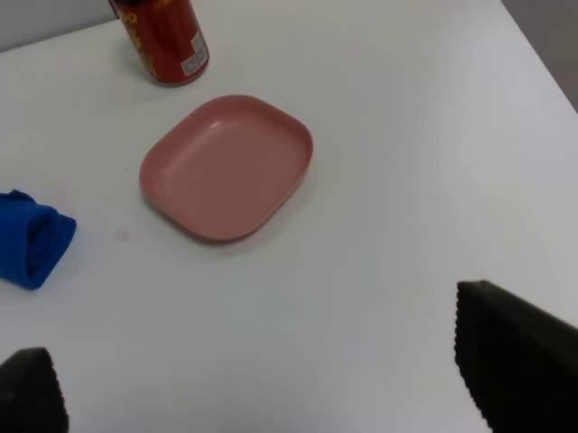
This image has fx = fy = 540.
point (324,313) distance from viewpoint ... 37.8 cm
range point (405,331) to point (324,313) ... 5.5 cm
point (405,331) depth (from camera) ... 36.2 cm
